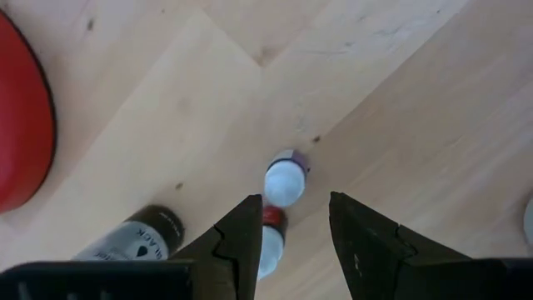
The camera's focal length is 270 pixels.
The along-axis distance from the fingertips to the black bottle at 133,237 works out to 12 mm.
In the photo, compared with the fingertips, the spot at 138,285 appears lower.
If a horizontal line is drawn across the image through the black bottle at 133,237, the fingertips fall above it.
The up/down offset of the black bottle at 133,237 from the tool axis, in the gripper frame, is 29 mm down.
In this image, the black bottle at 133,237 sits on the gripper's left.
